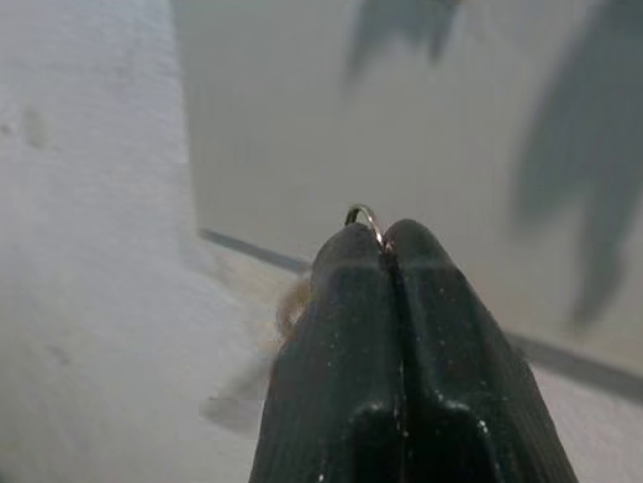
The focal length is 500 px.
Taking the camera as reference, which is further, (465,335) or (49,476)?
(49,476)

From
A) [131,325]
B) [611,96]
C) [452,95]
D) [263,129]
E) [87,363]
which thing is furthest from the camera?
[87,363]

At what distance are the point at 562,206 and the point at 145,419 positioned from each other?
329 millimetres

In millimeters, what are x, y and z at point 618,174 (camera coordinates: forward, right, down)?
(119, 73, -16)

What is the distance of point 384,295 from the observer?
0.07 meters

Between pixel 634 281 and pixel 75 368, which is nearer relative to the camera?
pixel 634 281

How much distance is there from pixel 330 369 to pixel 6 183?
38.1cm

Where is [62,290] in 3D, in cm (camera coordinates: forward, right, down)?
(37.0, -19.0, 3.6)

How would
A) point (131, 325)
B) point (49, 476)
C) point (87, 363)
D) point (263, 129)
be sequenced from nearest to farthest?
point (263, 129)
point (131, 325)
point (87, 363)
point (49, 476)

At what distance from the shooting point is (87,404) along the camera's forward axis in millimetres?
425

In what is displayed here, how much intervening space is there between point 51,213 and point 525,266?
1.008ft

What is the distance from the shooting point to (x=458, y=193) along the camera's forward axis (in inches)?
5.76

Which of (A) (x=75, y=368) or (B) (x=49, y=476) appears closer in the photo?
(A) (x=75, y=368)

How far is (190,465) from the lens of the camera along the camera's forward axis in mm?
342

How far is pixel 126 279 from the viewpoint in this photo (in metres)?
0.30

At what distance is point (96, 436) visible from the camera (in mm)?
440

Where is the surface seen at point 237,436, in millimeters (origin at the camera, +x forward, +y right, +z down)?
(289, -48, 110)

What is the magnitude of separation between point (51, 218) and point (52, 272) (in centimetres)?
5.2

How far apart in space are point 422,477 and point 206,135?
0.17 metres

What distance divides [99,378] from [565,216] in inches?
14.43

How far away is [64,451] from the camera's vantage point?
1.693ft

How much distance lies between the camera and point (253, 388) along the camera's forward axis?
0.26m

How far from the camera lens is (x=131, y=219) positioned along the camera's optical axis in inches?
10.79
